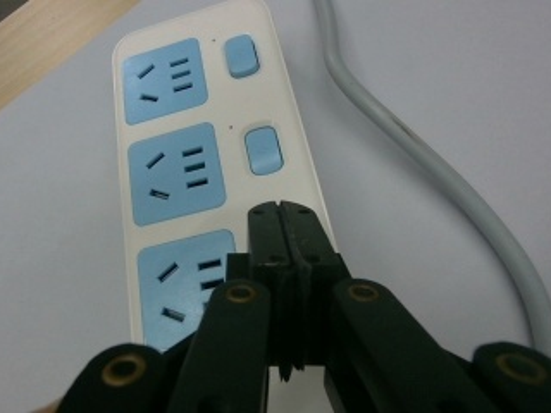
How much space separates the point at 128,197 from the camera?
13.1cm

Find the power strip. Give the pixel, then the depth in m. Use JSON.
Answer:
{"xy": [176, 162], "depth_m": 0.133}

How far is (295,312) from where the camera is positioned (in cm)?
7.9

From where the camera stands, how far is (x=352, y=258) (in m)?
0.14

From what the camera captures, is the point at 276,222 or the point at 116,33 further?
the point at 116,33

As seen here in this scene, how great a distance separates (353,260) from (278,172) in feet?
0.15

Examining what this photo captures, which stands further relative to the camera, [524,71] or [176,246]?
[524,71]

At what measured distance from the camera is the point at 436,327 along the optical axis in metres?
0.13

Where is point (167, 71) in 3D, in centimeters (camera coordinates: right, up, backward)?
(-4.4, 5.5, -14.7)

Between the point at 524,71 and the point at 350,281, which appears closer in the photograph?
the point at 350,281

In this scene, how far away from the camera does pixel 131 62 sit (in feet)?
0.50

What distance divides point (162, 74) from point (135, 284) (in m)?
0.08

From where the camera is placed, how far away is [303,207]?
0.10 m

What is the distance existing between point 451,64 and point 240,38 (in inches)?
3.66

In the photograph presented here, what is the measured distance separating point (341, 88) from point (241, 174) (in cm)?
6.2

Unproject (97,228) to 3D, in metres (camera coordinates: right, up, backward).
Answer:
(-0.081, -0.010, -0.162)

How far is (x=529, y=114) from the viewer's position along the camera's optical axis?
0.512 feet

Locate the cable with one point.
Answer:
(441, 181)

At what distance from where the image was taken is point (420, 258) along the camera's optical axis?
5.60 inches
